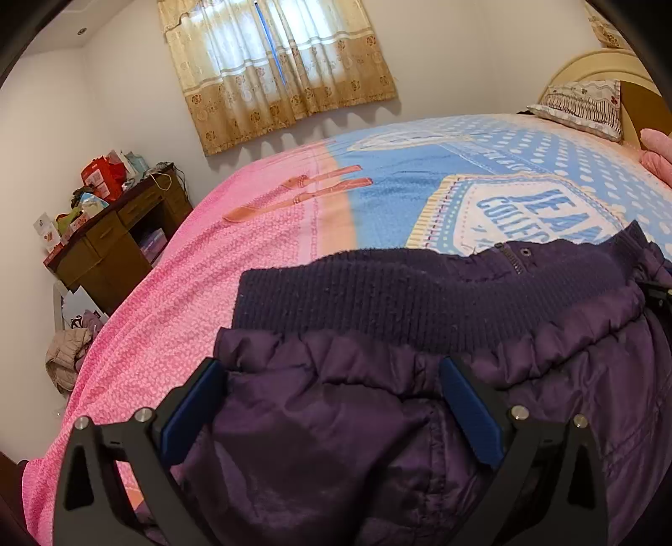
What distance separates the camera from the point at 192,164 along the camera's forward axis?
5.506 feet

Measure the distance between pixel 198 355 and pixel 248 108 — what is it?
1843 mm

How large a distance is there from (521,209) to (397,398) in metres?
0.30

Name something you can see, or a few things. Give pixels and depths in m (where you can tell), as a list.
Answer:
- curtained window [277, 71]
- purple jacket [420, 398]: 0.109 m
- cluttered wooden desk [118, 243]: 1.061 m
- pink-and-blue bed [378, 197]: 0.369 m

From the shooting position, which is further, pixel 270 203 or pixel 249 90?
pixel 249 90

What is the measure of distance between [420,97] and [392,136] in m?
1.26

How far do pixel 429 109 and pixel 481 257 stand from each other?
6.477 feet

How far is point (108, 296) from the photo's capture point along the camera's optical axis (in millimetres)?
1050

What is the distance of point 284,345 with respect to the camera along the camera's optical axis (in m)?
0.13

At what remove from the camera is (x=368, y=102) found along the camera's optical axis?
1438mm

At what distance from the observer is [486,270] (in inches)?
5.72

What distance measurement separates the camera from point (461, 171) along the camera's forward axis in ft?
1.24

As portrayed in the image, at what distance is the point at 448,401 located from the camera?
0.10m

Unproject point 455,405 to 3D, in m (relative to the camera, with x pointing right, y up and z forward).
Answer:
(0.052, -0.048, 0.089)

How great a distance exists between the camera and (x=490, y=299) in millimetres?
125

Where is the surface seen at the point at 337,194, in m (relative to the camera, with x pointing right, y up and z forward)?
(0.015, 0.159, 0.418)

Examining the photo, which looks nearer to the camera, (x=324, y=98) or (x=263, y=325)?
(x=263, y=325)

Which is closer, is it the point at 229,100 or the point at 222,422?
the point at 222,422
